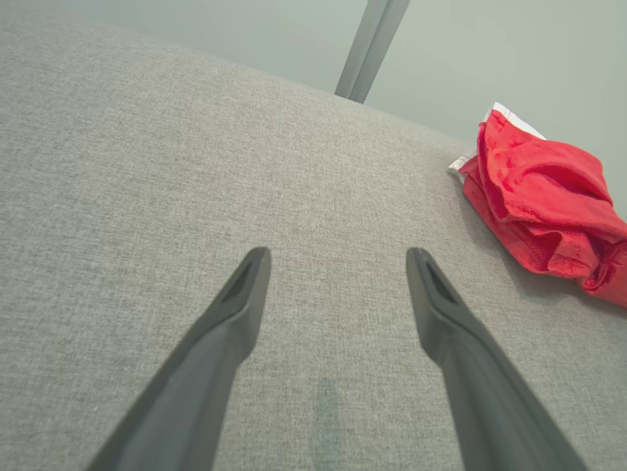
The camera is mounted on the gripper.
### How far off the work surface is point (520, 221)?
3.1 cm

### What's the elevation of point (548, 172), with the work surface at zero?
4.7 cm

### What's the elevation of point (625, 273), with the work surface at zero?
3.3 cm

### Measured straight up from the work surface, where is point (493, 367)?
9.3 cm

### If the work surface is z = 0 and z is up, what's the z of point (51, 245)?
0.0 cm

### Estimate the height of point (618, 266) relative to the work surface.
3.5 cm

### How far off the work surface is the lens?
14.5 cm

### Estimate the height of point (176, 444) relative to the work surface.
7.4 cm

